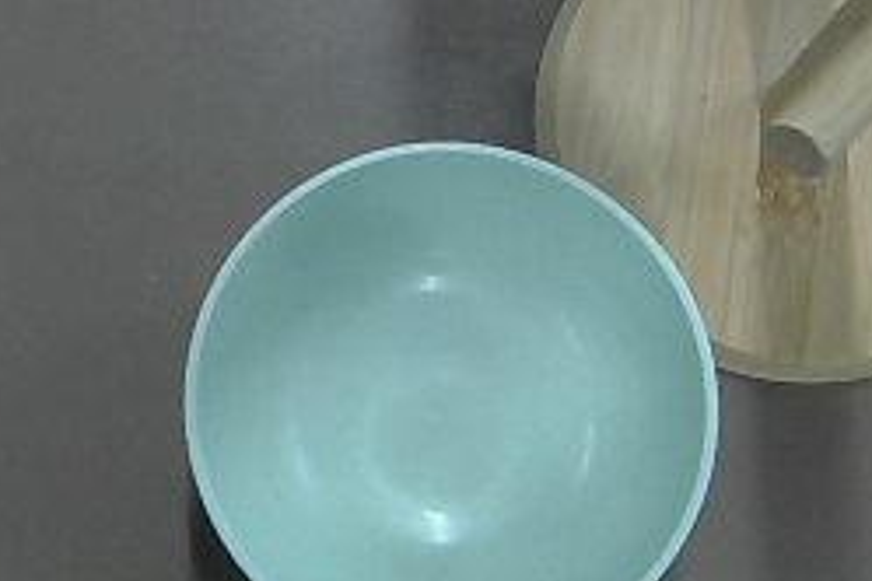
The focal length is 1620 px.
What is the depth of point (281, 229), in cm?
42.6
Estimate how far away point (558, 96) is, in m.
0.47
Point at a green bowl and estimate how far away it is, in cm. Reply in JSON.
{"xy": [446, 358], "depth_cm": 45.8}
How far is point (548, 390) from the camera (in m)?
0.45
